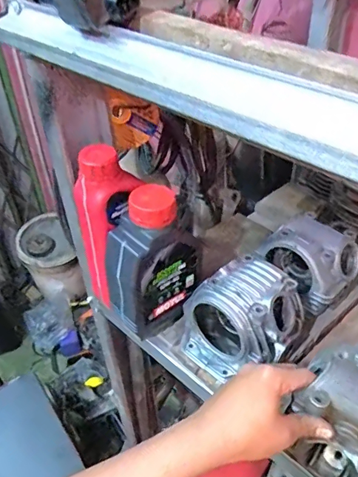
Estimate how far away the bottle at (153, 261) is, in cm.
58.3
